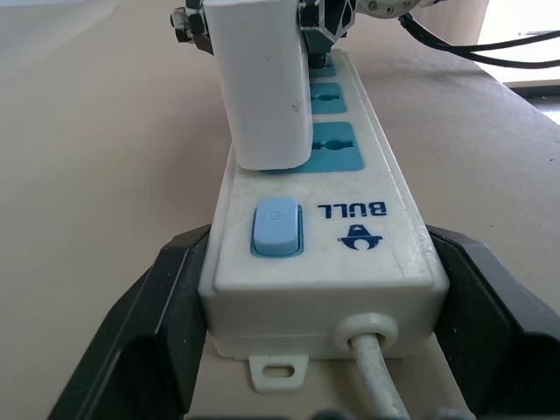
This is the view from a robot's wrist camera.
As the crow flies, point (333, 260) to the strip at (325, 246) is 0.5cm.
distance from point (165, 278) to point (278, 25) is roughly 6.5cm
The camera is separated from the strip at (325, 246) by 8.7cm.
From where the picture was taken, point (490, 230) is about 13.6cm away.
